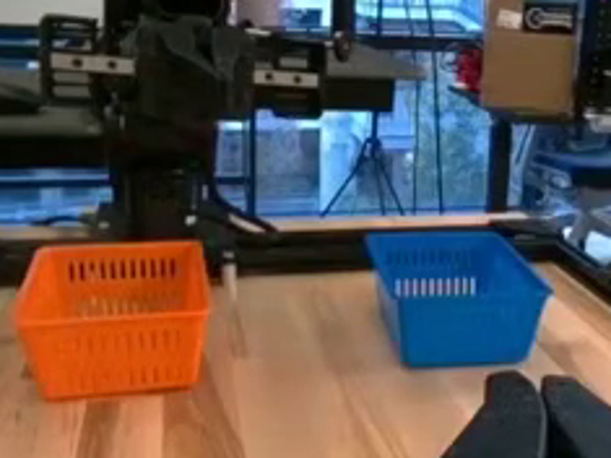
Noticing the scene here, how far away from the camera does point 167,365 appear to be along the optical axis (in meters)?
0.552

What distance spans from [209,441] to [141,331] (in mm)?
88

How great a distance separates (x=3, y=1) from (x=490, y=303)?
2551mm

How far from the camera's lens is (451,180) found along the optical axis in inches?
130.67

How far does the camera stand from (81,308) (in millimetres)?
661

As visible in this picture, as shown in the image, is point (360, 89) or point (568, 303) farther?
point (360, 89)

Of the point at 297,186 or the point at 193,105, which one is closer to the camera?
the point at 193,105

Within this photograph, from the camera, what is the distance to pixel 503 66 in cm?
251.5

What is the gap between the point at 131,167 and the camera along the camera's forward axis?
726 millimetres

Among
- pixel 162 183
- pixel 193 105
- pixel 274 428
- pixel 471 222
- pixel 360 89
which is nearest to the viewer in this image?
pixel 274 428

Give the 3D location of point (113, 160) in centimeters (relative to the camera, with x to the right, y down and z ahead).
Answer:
(-15.1, -5.5, 72.5)

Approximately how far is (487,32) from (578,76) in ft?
0.999

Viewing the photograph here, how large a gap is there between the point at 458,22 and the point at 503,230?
3005 mm

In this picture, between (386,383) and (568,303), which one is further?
(568,303)

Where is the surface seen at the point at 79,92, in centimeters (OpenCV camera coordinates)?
(-14.1, -8.7, 58.0)

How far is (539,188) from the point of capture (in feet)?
11.209

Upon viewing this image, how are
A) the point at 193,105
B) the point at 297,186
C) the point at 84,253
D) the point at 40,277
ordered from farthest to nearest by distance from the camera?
the point at 297,186 → the point at 84,253 → the point at 40,277 → the point at 193,105

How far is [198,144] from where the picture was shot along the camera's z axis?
0.723 m

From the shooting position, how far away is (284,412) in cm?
52.3

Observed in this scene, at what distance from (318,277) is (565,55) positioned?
196.3 centimetres

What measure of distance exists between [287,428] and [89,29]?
0.282 m

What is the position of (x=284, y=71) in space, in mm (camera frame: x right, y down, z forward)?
(-12, -110, 609)

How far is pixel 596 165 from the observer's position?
132.89 inches
